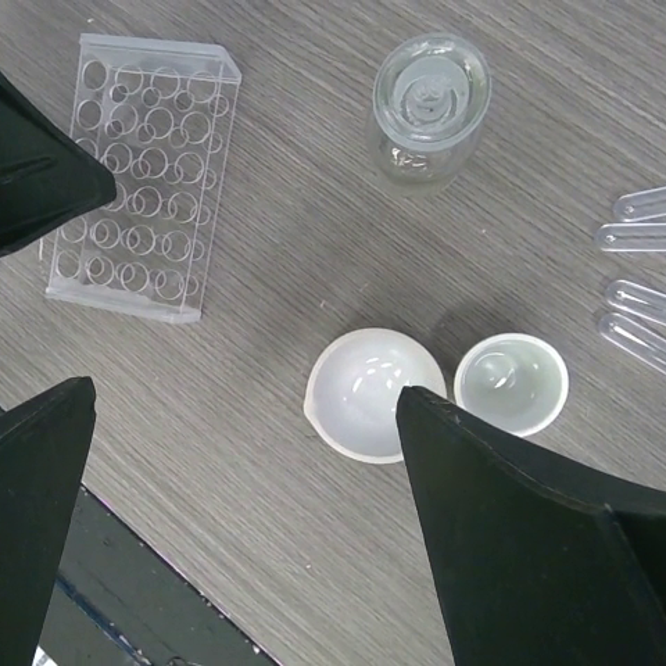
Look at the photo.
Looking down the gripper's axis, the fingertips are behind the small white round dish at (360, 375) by 0.072 m.
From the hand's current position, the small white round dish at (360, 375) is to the right.
